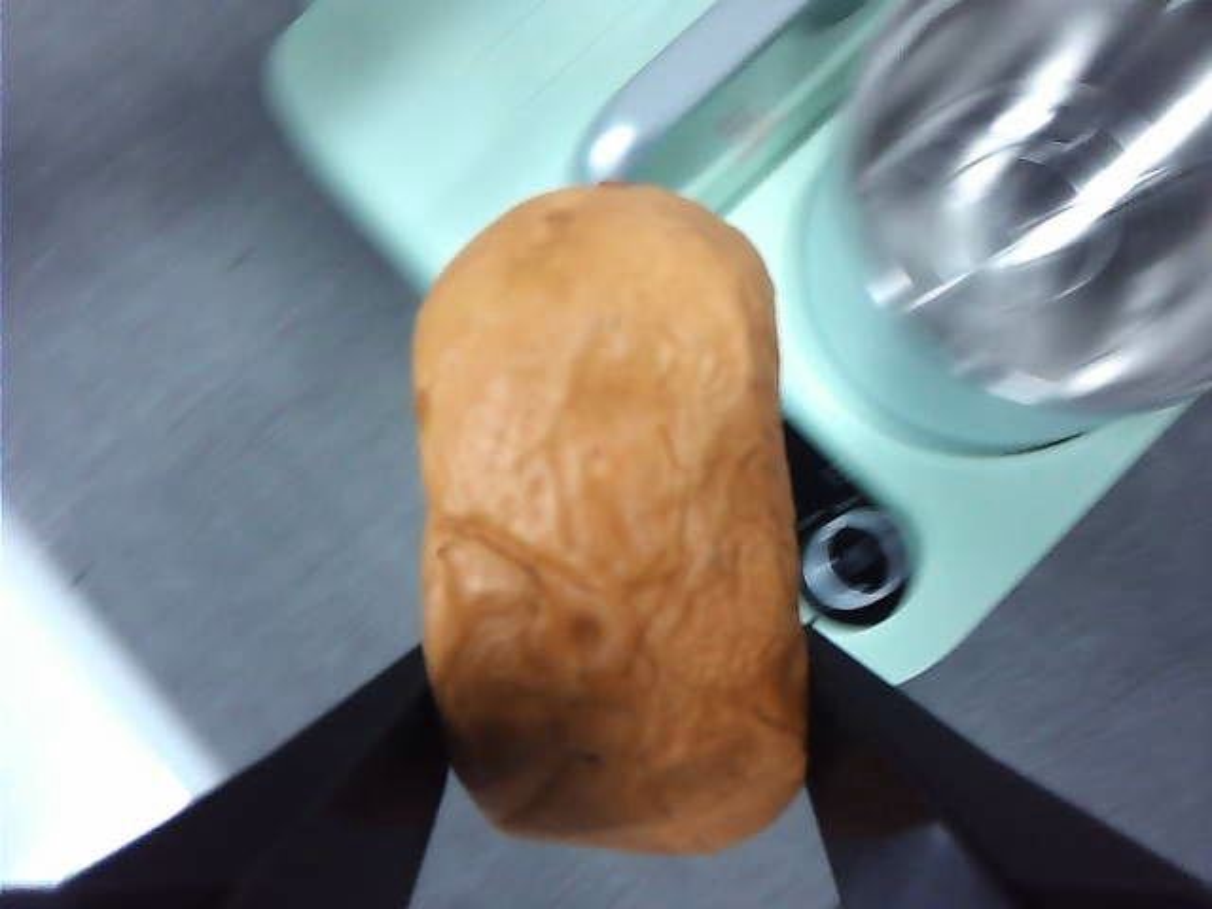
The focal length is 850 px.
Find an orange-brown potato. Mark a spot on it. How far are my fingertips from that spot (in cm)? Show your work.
Where the fingertips would meet: pixel (627, 656), depth ≈ 12.3 cm
Orange-brown potato: pixel (606, 512), depth ≈ 9.5 cm
Forward = object depth - fingertip depth = 9.5 - 12.3 = -2.8 cm
Right of the fingertips ≈ -0.3 cm
Down from the fingertips ≈ -2.3 cm
Total distance = √(forward² + right² + down²) = √((-2.8)² + (-0.3)² + (-2.3)²) = 3.6 cm
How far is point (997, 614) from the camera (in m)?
0.378
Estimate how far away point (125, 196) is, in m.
0.421
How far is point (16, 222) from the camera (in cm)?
42.0
